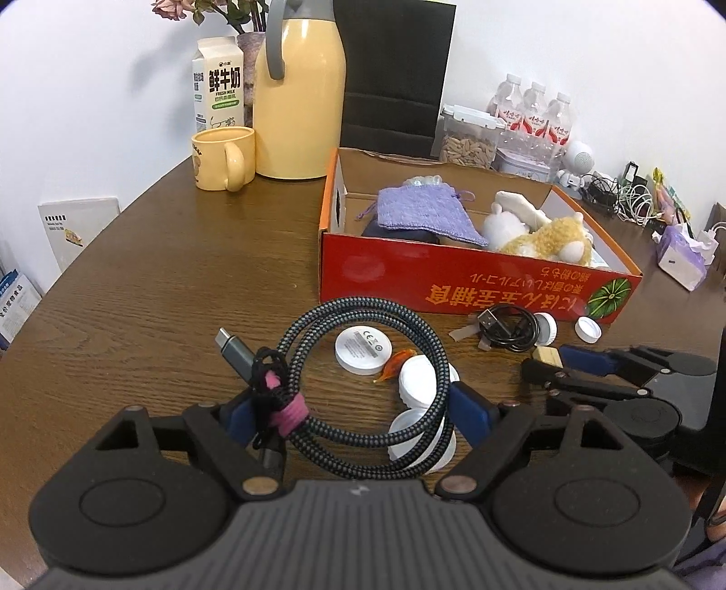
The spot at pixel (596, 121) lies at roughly 0.578 metres from the camera.
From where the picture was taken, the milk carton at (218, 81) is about 0.435 metres away.
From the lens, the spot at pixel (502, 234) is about 0.317 metres away.
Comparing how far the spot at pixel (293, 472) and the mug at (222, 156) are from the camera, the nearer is the spot at pixel (293, 472).
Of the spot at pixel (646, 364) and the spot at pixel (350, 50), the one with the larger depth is the spot at pixel (350, 50).
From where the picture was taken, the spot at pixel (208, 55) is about 0.398 metres away.
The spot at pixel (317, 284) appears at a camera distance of 0.303 metres.
